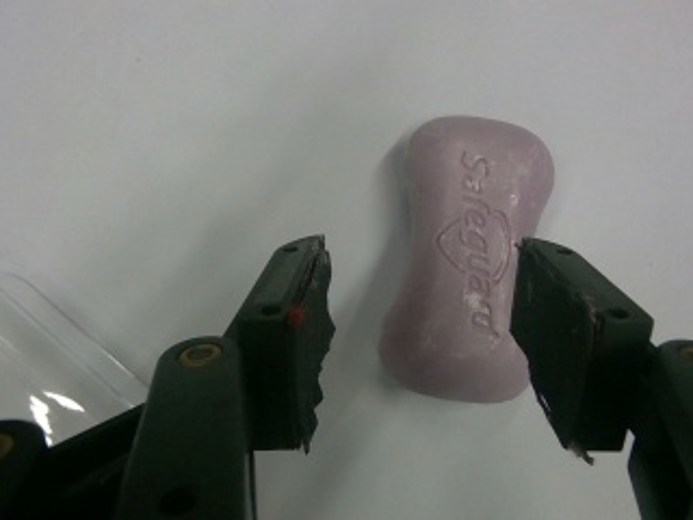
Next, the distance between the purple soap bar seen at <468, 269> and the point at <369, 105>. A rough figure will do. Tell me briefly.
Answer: Straight line: 8 centimeters.
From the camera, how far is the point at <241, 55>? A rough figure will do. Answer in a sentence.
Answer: I'd say 19 centimeters.
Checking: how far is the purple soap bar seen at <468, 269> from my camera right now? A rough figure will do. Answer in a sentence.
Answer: The purple soap bar seen at <468, 269> sits about 14 centimeters away.
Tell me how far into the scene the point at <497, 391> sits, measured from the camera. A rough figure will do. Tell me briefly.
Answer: Maybe 14 centimeters.
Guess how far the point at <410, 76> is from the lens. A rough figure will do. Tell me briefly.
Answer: Depth: 18 centimeters.
